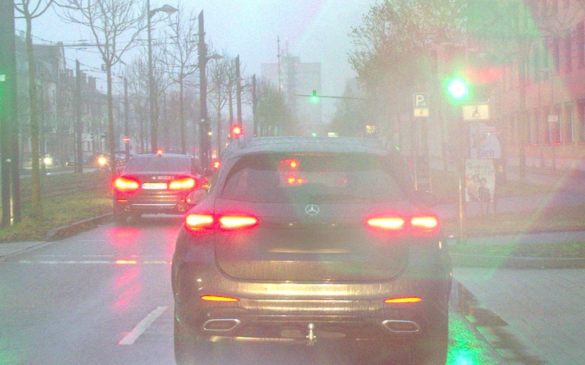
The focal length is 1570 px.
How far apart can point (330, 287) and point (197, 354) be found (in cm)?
91

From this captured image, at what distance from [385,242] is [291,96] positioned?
1071 millimetres

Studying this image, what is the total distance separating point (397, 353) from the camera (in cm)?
963

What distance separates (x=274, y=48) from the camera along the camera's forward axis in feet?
31.9

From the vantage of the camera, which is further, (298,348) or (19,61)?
(19,61)

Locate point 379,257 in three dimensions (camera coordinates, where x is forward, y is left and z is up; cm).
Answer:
(968, -54, -46)

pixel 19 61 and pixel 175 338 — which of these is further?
pixel 19 61

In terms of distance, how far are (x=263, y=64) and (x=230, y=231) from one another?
3.41 ft

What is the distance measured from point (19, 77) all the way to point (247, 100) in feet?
64.3

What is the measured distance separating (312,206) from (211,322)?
37.0 inches

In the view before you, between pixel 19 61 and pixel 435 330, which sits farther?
pixel 19 61

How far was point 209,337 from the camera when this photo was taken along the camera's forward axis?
31.7 ft

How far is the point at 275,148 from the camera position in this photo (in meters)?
9.69

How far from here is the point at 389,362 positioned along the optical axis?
9.63m

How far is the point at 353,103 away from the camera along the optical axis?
9663mm

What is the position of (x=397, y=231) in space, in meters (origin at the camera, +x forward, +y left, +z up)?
(9.73, -0.65, -0.30)

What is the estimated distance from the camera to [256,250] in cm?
968

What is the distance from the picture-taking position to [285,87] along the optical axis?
9.73 metres

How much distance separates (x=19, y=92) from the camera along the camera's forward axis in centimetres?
2868

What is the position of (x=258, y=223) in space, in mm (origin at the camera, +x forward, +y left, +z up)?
(9728, 206, -251)

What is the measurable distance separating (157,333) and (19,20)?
19690 mm
